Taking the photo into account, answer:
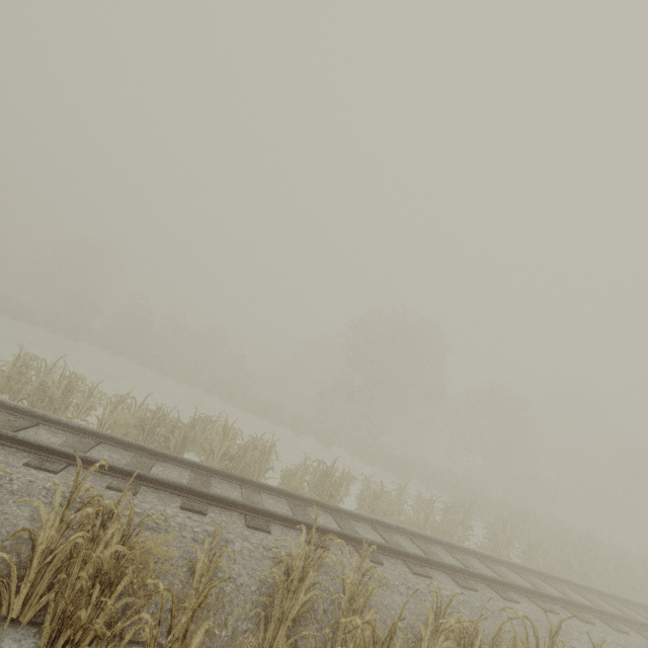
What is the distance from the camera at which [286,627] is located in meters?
4.09

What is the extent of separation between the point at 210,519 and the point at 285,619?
2.09 metres

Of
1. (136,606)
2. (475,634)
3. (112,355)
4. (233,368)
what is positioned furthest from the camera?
(233,368)

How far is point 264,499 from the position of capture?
755 cm

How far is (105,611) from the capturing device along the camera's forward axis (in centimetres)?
324

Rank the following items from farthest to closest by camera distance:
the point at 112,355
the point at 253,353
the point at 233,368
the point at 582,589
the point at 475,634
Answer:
the point at 253,353
the point at 233,368
the point at 112,355
the point at 582,589
the point at 475,634

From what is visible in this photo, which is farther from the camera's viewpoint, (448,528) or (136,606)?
(448,528)

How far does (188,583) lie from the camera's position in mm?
4266

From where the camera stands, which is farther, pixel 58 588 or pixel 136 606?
pixel 58 588

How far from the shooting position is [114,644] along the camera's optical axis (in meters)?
2.98

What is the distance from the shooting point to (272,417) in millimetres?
26844

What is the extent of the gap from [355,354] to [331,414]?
5.99 m

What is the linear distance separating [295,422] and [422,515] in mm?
16407

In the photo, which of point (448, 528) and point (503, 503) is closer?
point (448, 528)

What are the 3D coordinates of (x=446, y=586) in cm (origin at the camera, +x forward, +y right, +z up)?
(673, 253, -545)

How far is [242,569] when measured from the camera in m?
4.85

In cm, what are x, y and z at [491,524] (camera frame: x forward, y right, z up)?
(1341, 694, -832)

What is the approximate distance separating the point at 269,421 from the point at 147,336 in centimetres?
2206

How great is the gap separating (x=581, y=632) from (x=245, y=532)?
8086 mm

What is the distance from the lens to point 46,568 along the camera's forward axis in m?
3.74
